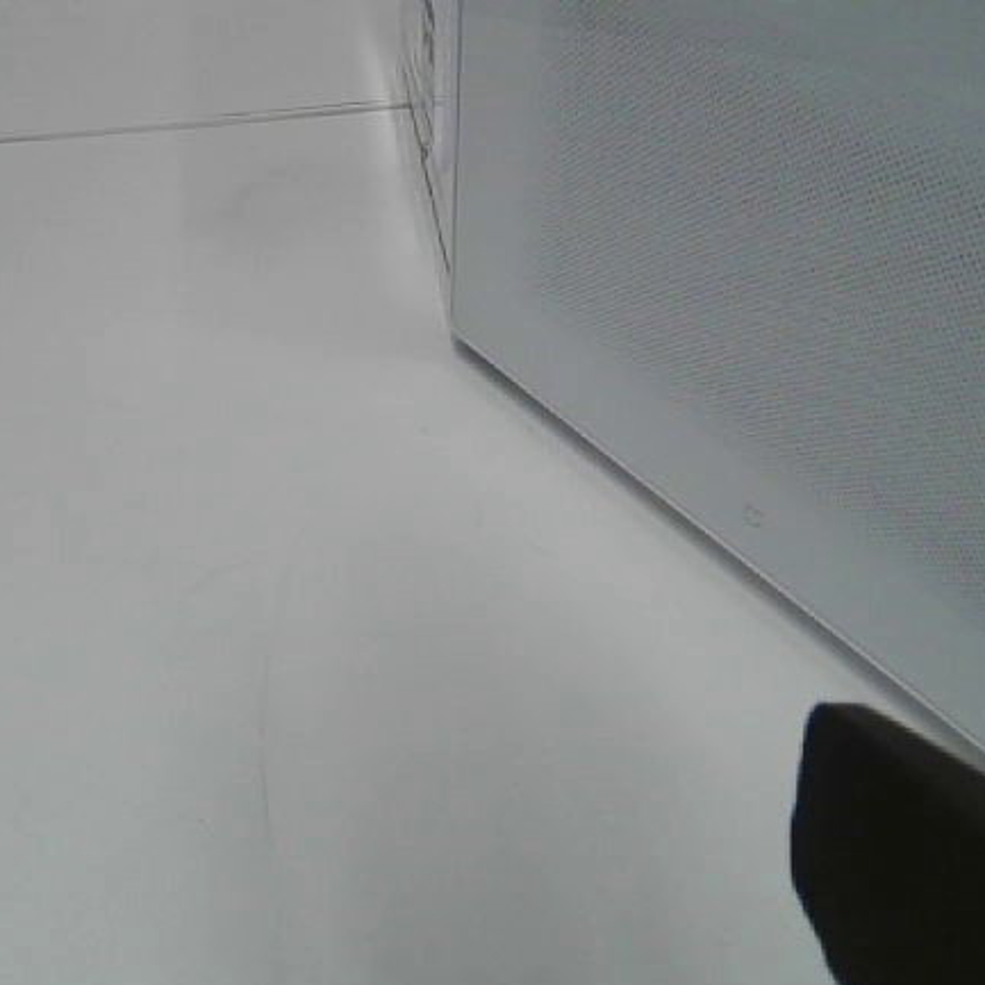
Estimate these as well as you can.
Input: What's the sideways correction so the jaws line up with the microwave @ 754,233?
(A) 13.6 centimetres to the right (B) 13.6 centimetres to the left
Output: (A)
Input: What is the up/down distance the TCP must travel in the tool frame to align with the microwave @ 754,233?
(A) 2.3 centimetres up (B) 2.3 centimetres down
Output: (A)
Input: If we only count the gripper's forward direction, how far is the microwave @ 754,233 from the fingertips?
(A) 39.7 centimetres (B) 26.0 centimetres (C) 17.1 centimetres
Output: (B)
